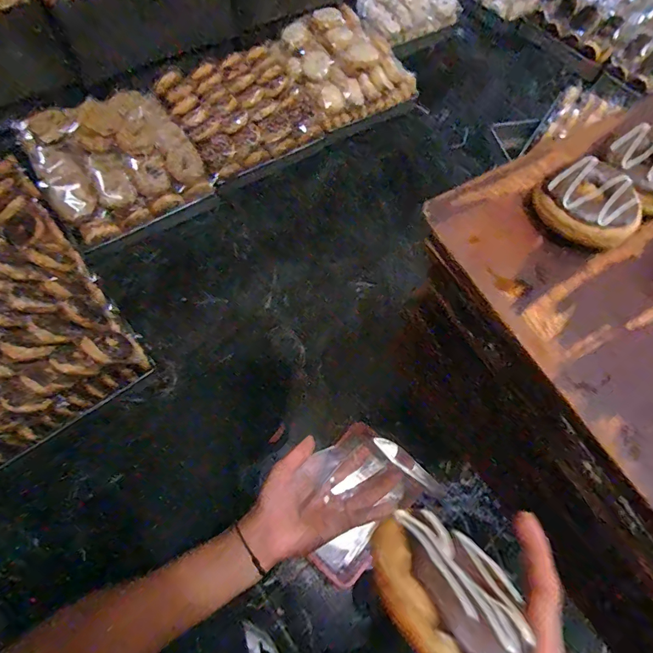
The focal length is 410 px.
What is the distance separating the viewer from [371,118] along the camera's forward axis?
1382 mm

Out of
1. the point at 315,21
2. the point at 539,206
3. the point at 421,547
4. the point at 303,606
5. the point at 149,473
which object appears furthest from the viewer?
the point at 315,21

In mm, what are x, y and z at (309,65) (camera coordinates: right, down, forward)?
(-53, -834, 1304)

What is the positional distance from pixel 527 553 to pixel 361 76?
1435 mm

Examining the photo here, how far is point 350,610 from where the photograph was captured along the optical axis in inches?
31.73

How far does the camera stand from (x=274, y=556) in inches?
13.83

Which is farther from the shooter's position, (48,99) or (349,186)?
(349,186)

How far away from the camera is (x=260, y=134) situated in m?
1.221

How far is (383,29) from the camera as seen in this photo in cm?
157.8

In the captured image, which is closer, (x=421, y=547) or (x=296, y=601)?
(x=421, y=547)

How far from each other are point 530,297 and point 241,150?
1.049 meters

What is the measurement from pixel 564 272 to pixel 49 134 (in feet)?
4.255

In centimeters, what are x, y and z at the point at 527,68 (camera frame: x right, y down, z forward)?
(88.2, -113.6, 179.8)

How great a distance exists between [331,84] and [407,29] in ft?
1.825

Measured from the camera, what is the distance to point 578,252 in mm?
402

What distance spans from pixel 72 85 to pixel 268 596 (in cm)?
140.2

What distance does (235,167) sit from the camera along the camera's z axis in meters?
1.211

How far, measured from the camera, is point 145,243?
1.160 m

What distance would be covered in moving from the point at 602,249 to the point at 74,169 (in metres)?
1.199

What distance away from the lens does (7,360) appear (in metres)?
0.833

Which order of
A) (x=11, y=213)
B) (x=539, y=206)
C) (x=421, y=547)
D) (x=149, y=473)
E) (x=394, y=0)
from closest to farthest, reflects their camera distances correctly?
(x=421, y=547) < (x=539, y=206) < (x=149, y=473) < (x=11, y=213) < (x=394, y=0)

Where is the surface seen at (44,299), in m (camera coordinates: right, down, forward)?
(-0.634, -0.061, 0.919)

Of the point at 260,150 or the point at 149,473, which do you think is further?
the point at 260,150
